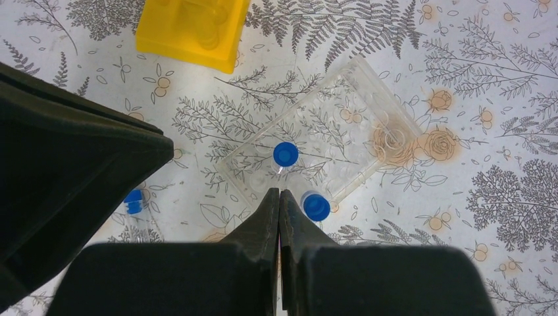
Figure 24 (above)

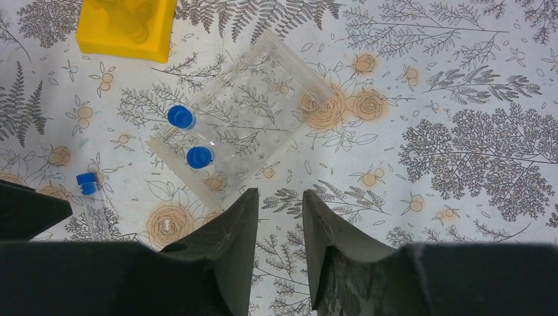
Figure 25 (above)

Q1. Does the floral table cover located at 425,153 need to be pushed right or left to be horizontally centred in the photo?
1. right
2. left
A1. 2

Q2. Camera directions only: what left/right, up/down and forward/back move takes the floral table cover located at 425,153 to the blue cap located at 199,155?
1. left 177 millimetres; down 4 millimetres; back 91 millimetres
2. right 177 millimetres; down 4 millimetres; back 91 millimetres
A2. 1

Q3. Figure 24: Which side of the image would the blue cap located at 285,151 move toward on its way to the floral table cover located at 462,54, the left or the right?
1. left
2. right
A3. 2

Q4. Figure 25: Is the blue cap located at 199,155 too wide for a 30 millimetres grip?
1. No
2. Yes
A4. 1

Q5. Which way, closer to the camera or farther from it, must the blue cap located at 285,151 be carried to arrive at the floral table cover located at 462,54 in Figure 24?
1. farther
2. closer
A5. 1

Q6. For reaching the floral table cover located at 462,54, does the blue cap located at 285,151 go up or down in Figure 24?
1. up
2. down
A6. 1

